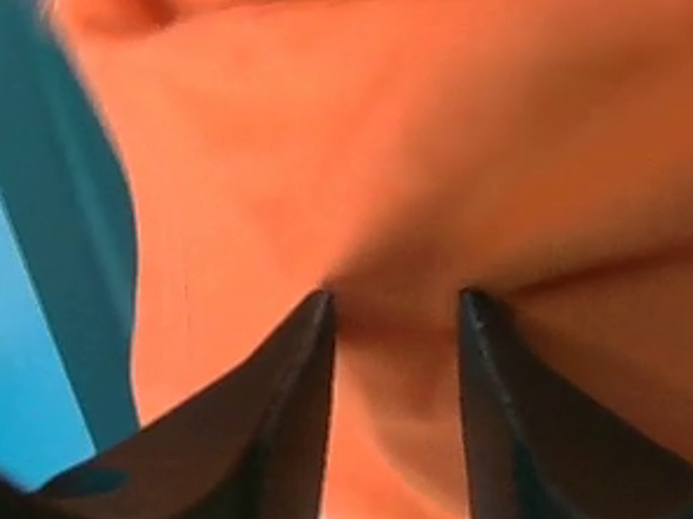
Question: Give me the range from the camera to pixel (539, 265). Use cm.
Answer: 12.8 centimetres.

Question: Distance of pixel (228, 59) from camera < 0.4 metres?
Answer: Yes.

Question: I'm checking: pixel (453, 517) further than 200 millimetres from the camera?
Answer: No.

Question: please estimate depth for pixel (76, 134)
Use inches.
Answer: 9.6 inches.

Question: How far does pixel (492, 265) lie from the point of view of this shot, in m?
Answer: 0.134 metres.

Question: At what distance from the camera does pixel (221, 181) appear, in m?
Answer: 0.174 metres.

